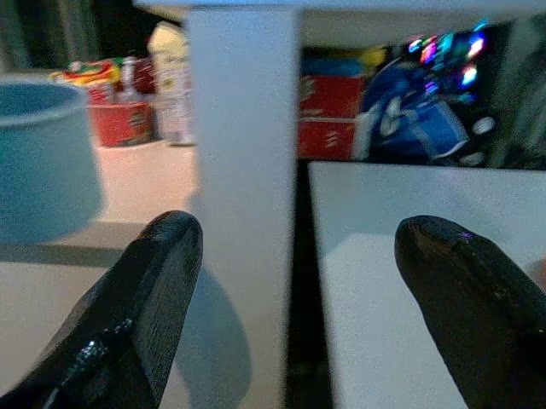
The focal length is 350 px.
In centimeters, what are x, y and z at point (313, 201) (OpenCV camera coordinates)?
(7.2, 0.0, 60.1)

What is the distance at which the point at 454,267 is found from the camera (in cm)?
7.3

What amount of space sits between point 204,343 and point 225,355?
0.029m

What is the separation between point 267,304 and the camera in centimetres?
36.7

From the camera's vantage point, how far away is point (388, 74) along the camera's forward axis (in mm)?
862

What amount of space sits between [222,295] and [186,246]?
0.295 metres

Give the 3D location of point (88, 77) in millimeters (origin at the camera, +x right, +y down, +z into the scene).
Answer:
(-385, -259, 718)

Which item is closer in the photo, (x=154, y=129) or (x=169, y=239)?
(x=169, y=239)

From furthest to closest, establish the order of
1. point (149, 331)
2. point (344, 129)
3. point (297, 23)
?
point (344, 129)
point (297, 23)
point (149, 331)

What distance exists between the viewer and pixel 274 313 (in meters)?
0.371

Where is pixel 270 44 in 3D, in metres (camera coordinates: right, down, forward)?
(-0.002, -0.121, 0.265)

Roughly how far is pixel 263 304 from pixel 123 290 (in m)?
0.320

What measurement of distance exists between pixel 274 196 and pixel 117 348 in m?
0.263

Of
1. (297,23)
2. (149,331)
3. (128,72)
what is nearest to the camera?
(149,331)

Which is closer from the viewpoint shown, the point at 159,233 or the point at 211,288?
the point at 159,233

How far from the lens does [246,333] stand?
15.26 inches

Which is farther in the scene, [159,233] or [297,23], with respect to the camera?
[297,23]

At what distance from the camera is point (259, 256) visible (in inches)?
13.50

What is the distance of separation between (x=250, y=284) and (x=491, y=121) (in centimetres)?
97.6

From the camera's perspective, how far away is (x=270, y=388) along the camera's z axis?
1.379 ft

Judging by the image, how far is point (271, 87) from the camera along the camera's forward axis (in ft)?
0.911

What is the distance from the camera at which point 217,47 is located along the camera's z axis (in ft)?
0.887

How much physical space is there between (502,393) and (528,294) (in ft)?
0.062
